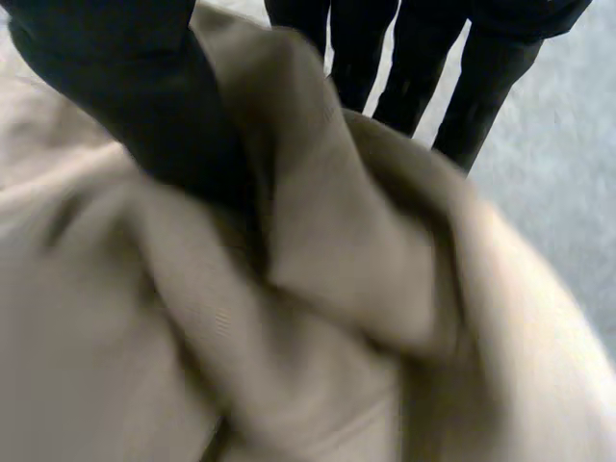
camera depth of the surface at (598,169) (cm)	55.0
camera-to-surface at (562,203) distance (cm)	56.9
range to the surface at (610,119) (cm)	52.7
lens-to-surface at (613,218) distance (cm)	57.3
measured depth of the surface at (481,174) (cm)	56.0
